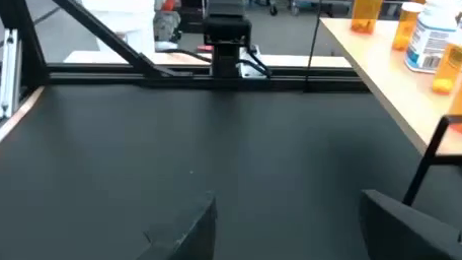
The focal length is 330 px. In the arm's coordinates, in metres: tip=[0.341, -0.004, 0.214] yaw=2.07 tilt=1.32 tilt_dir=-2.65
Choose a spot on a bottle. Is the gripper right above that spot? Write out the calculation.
Bottle: pixel (438, 17)
Going straight down, the gripper lands: below the image
Offset right in the image ≈ 0.199 m
Offset up in the image ≈ 0.316 m
Image right, in the arm's axes = (cos(yaw), sin(yaw)) = (cos(2.07), sin(2.07)) = (-0.479, 0.878)
Image up, in the arm's axes = (-sin(yaw), cos(yaw)) = (-0.878, -0.479)
Move = offset right · image right + offset up · image up = 0.199 · (-0.479, 0.878) + 0.316 · (-0.878, -0.479) = (-0.373, 0.023) m
New position = tip + move = (0.341, -0.004) + (-0.373, 0.023) = (-0.032, 0.019) m
Length of the move = √((-0.373)² + 0.023²) = 0.374 m
Lined up (within 0.02 m)? 0.374 ≥ 0.02, so no
